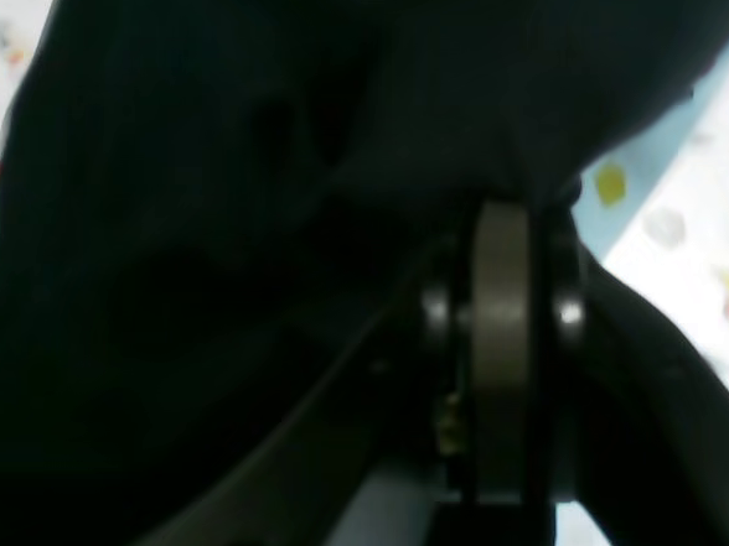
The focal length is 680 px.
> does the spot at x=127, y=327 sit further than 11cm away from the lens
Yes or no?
yes
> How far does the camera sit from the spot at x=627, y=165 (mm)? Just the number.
212
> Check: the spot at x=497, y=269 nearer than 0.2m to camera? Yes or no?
yes
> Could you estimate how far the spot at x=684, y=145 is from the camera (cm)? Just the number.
20.7
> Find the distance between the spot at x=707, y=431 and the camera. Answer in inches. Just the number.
2.5
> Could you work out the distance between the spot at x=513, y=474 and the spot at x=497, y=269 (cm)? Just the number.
2.9
